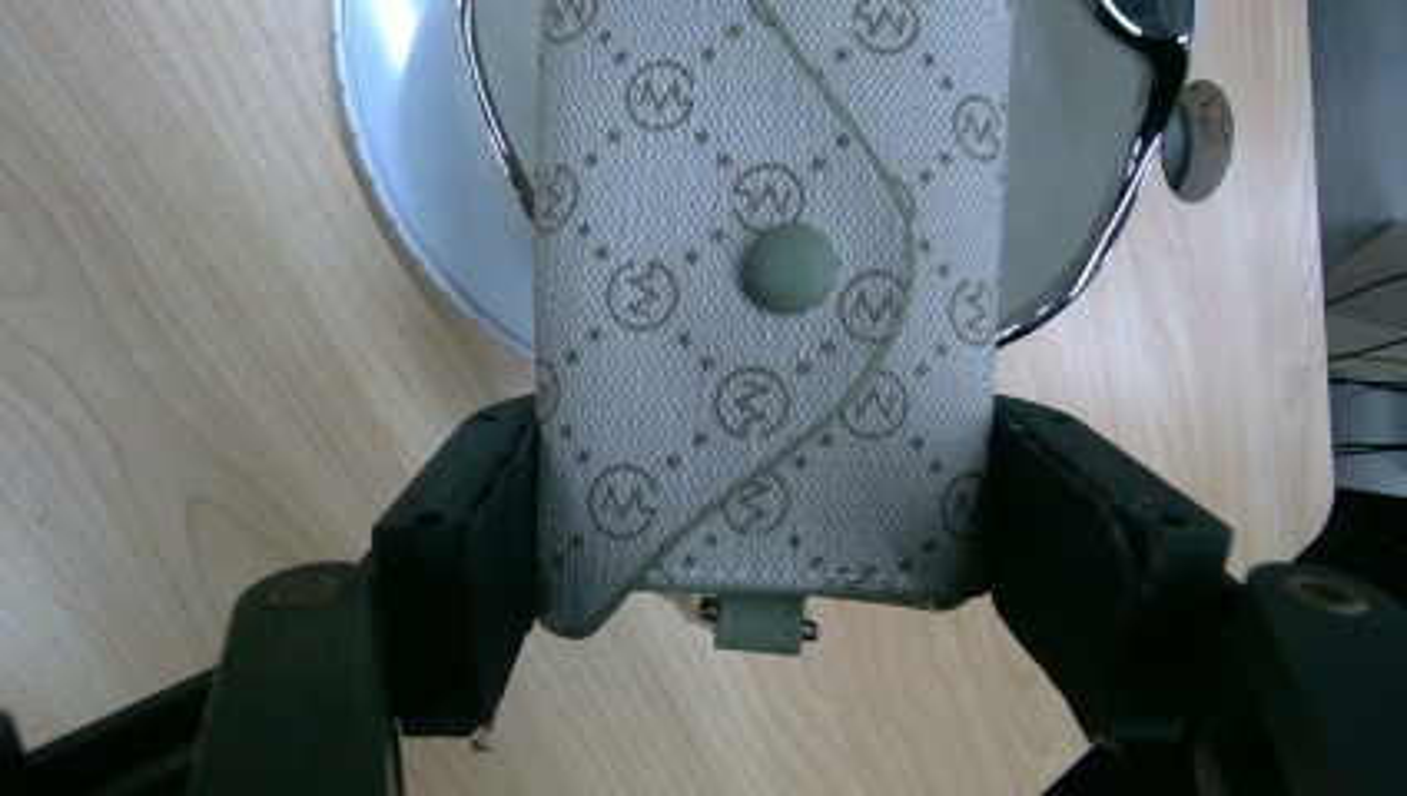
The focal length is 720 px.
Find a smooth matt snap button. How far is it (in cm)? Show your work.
Location: (791, 266)
Edge pixels: (741, 268), (837, 268)
Apparent size = 837 - 741 = 96 px
True size ≈ 1.1 cm
Depth = focal length * true size / apparent size = 720 * 1.1 / 96 = 8.3 cm
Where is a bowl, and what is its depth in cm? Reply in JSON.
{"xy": [1096, 233], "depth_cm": 13.5}
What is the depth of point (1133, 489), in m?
0.07
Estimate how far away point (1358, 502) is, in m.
1.03
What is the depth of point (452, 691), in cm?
6.9
